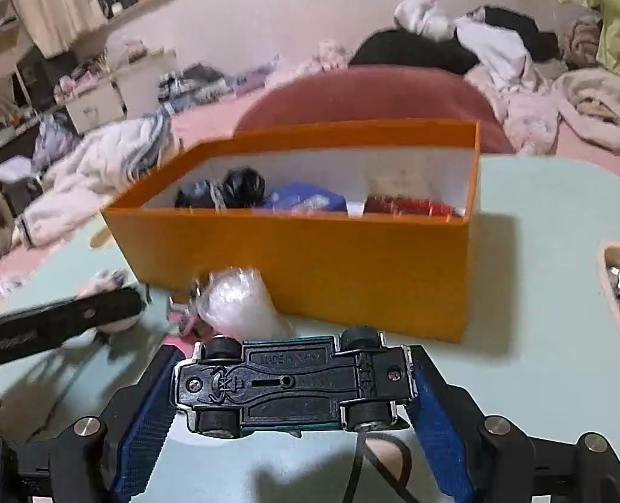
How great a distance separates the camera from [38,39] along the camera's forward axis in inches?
55.64

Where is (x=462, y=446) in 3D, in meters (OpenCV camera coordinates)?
(0.034, 0.042, 0.067)

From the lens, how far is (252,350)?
10.5 centimetres

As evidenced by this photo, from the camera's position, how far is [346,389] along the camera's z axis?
0.317ft

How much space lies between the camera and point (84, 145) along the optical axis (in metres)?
0.935

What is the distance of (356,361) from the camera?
0.331 feet

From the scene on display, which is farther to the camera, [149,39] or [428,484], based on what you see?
[149,39]

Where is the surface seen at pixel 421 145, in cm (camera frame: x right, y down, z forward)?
(7.6, -7.1, 23.6)

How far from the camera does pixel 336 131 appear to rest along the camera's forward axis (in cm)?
26.1

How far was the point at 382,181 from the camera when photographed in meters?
0.262

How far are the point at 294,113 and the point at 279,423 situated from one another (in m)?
0.369

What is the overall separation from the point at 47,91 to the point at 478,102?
2.339 metres

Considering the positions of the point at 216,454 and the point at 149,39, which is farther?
the point at 149,39

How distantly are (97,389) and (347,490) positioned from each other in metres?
0.155

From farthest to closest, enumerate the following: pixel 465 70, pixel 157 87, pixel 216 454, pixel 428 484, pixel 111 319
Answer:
1. pixel 157 87
2. pixel 465 70
3. pixel 111 319
4. pixel 216 454
5. pixel 428 484

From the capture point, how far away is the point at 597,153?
54.5cm

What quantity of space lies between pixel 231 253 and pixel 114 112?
1.549m

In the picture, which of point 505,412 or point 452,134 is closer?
point 505,412

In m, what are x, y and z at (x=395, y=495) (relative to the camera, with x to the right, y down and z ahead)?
(0.033, 0.089, 0.112)

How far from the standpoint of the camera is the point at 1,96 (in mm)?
1619

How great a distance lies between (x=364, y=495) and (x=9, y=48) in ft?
9.568

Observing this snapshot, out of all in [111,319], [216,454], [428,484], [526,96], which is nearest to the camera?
[428,484]

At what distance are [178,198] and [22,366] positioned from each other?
185 millimetres
